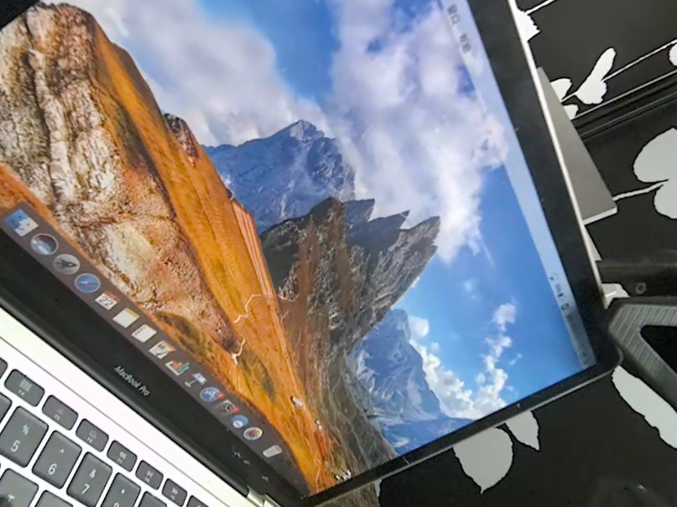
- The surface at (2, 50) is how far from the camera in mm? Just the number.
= 158
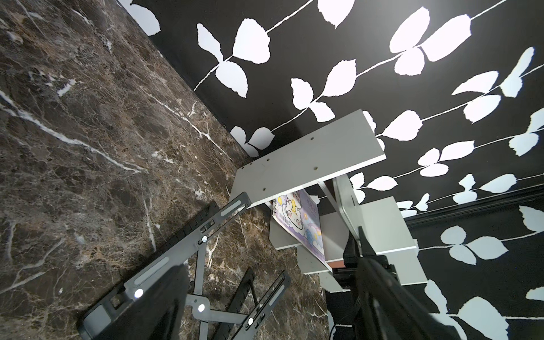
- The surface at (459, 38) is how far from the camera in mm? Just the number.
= 436
